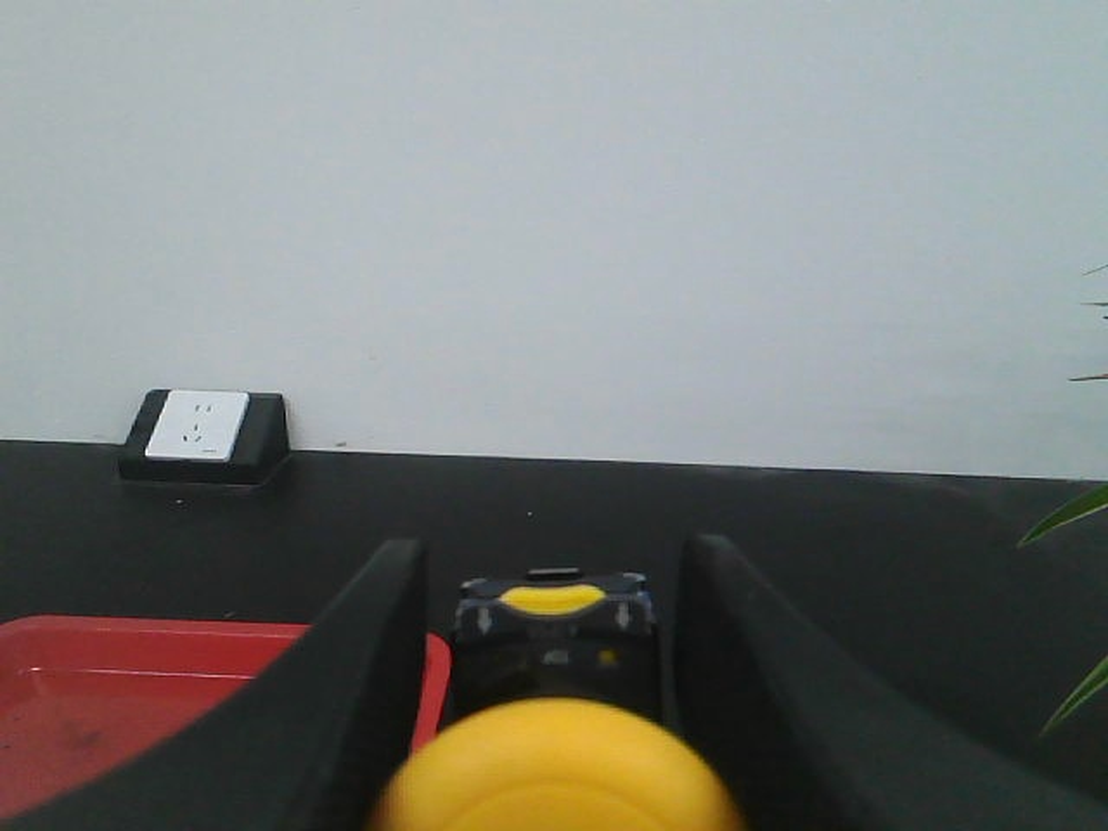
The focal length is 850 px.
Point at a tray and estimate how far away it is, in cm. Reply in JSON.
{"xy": [141, 695], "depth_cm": 58.7}
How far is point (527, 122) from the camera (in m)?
0.81
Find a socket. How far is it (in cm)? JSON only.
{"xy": [196, 428], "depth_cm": 90.1}
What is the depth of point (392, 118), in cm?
81.8
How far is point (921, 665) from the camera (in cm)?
63.1
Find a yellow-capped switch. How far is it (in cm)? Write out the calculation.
Pixel: (554, 762)
Edges: (404, 764), (707, 764)
Apparent span = 707 - 404 = 303 px
True span ≈ 3.2 cm
Depth = focal length · true span / apparent span = 850 · 3.2 / 303 = 9.0 cm
